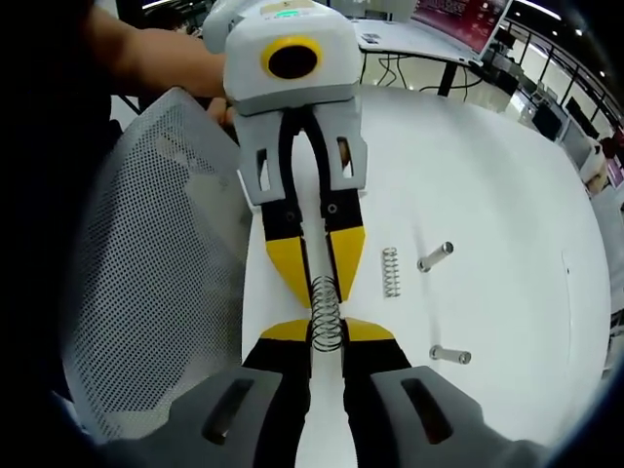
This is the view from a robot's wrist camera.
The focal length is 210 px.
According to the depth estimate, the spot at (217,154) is 22.0 centimetres from the camera.
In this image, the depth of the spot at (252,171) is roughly 11.5 centimetres.
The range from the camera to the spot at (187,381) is 13.6 centimetres.
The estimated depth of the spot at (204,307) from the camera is 18.6 centimetres.
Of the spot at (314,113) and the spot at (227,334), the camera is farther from the spot at (227,334).
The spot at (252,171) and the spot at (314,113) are 5.0 centimetres apart.
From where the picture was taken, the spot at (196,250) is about 19.2 centimetres away.
